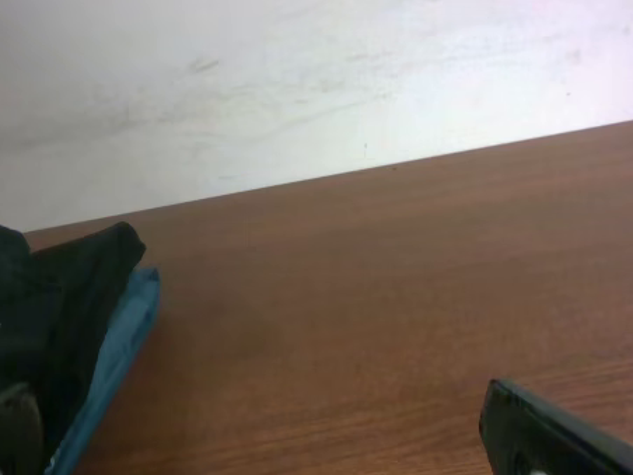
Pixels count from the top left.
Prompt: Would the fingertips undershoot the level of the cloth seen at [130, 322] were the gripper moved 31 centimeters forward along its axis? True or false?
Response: false

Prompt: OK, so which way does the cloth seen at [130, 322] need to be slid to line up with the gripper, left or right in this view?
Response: right

